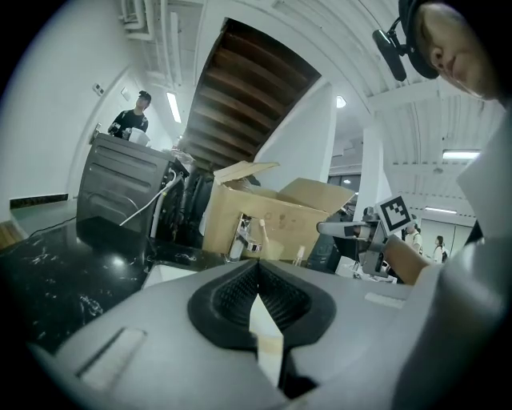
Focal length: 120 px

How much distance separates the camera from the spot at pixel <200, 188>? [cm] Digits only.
190.2

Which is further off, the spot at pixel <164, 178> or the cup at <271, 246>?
spot at pixel <164, 178>

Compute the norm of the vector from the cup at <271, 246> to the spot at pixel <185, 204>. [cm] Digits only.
136.3

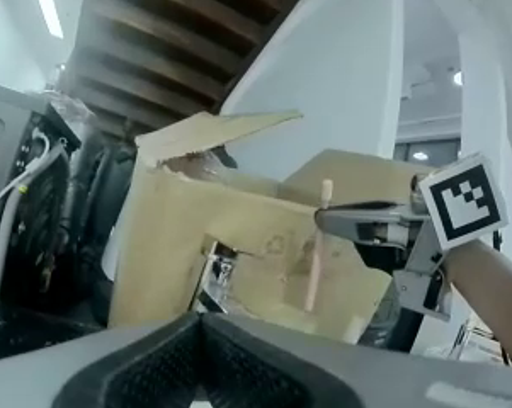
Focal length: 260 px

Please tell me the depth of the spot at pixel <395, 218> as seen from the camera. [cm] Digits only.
25.2

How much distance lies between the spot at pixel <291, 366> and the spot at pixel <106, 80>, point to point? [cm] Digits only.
211.0

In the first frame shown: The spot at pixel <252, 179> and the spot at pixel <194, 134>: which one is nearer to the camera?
spot at pixel <252, 179>

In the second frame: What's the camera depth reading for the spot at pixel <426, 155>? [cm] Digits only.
518.1

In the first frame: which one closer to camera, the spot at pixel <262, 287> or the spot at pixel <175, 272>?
spot at pixel <262, 287>

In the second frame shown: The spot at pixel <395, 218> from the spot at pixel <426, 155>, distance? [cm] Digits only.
614.3

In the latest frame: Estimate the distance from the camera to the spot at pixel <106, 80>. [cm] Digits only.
157.9

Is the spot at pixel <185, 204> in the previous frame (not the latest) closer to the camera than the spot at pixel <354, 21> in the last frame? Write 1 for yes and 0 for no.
0

